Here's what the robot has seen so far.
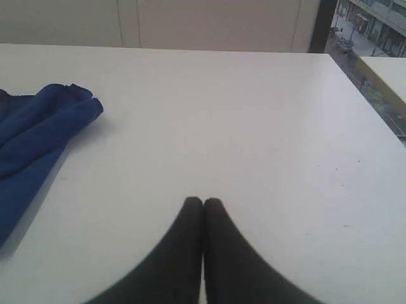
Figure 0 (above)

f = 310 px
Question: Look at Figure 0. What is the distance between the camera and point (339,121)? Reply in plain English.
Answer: Along the camera's viewing axis, point (339,121) is 0.479 metres out.

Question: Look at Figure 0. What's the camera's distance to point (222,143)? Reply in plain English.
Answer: The camera sees point (222,143) at a depth of 0.423 metres.

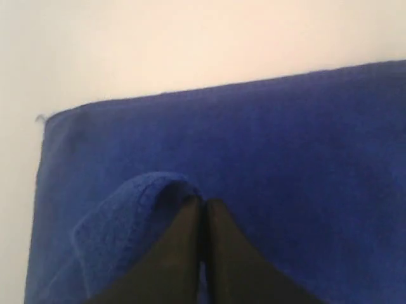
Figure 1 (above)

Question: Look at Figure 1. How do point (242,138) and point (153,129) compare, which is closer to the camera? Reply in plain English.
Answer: Comparing point (242,138) with point (153,129), the nearer to the camera is point (242,138).

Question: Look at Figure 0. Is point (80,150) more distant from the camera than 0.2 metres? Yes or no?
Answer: yes

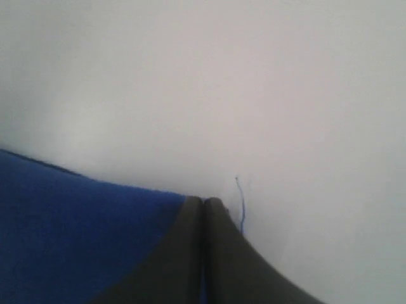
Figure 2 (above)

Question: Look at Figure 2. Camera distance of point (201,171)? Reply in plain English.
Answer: Point (201,171) sits 0.148 metres from the camera.

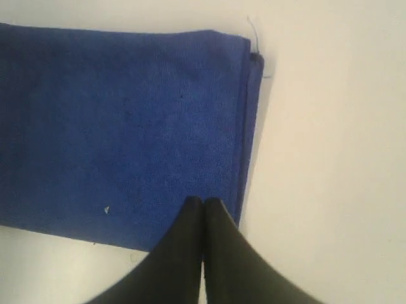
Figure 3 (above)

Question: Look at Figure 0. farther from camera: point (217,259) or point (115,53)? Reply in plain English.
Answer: In terms of distance to the camera, between point (217,259) and point (115,53) the larger belongs to point (115,53).

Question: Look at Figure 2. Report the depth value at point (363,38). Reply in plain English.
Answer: Point (363,38) sits 0.156 metres from the camera.

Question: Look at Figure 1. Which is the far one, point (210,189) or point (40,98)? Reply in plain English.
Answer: In terms of distance to the camera, between point (210,189) and point (40,98) the larger belongs to point (40,98).

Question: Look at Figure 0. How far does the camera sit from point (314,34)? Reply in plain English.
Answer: Along the camera's viewing axis, point (314,34) is 0.892 metres out.

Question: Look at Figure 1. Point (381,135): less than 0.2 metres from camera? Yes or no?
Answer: yes

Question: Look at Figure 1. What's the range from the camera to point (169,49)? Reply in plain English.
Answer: The camera depth at point (169,49) is 0.227 metres.

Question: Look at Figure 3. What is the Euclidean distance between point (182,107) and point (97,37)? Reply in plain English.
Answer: The distance separating point (182,107) and point (97,37) is roughly 0.090 metres.

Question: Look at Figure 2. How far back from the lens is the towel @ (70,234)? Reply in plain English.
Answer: The camera sees the towel @ (70,234) at a depth of 0.134 metres.

